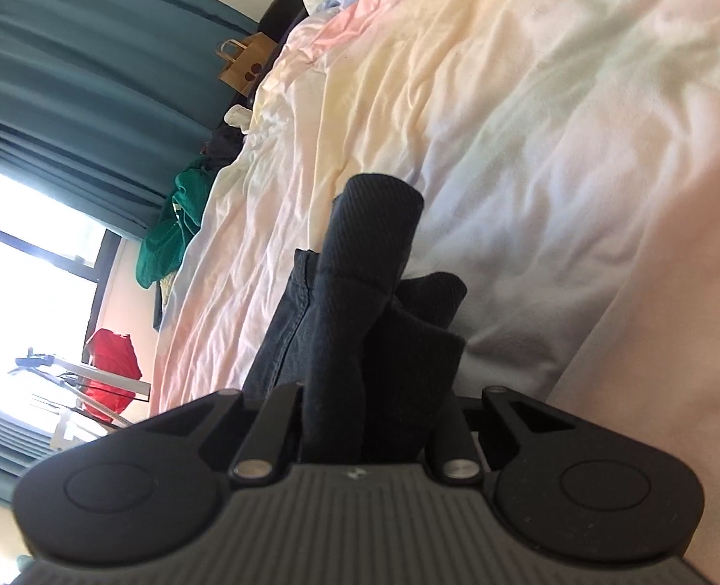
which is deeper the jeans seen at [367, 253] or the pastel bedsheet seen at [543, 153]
pastel bedsheet
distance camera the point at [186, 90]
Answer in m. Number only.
1.382
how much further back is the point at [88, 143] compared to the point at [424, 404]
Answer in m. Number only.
1.100
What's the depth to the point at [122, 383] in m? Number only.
1.026
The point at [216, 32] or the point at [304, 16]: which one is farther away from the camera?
point at [216, 32]
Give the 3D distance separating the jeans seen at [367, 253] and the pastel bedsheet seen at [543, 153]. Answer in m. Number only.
0.142
